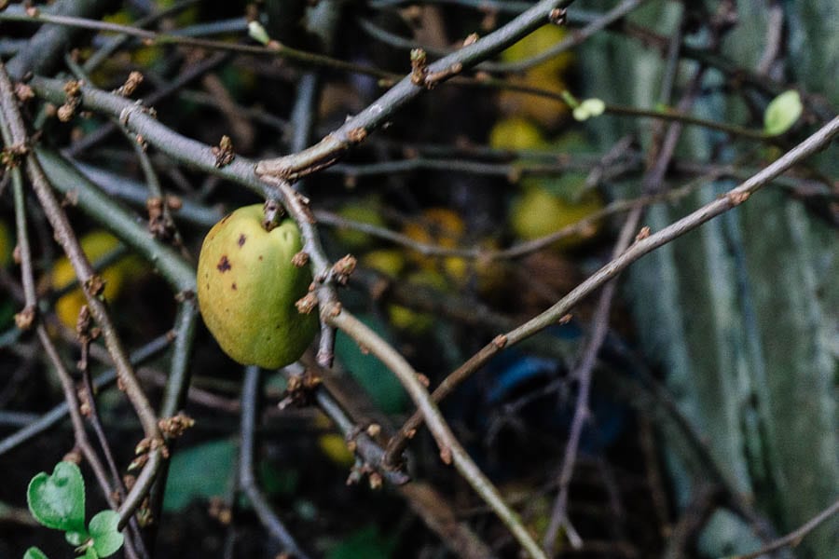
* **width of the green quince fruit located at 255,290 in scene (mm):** 38
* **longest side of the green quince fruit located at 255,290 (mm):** 54
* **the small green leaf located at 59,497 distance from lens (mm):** 391
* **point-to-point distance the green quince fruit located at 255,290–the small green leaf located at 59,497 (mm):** 94
